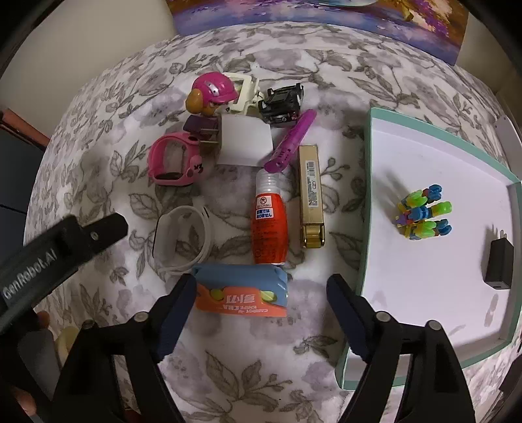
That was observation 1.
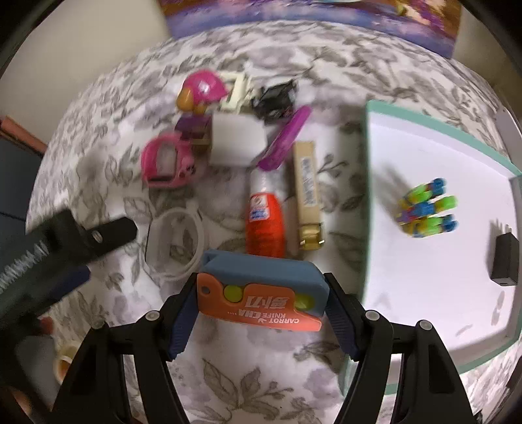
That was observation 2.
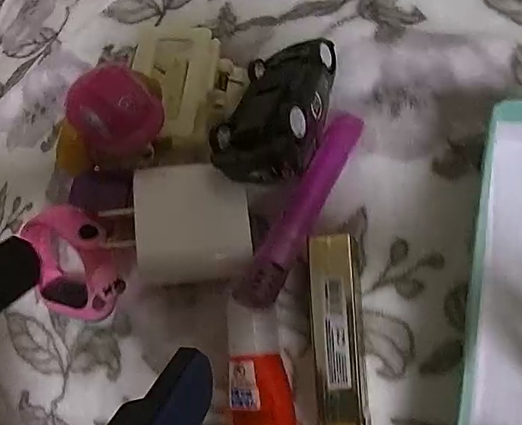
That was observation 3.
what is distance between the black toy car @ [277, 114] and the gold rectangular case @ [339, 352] 8.1 cm
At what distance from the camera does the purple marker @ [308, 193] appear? 15.9 cm
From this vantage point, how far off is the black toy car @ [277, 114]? 15.3 cm
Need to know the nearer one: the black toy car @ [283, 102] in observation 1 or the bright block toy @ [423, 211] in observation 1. the bright block toy
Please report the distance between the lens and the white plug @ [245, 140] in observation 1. 14.3 cm
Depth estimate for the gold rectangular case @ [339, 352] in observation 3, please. 14.4 cm
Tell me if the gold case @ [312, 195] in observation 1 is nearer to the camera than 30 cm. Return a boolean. true
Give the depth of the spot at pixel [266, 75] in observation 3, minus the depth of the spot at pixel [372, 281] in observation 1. 4.2 cm
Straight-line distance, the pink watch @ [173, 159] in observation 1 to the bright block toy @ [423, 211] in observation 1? 22.5 cm
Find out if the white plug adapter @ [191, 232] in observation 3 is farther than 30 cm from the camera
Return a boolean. false
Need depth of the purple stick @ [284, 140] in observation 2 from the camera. 13.5 cm
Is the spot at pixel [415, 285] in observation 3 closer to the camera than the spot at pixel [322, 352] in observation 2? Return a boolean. false
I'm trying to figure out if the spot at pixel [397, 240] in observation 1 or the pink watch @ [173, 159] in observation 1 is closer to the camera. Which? the spot at pixel [397, 240] in observation 1
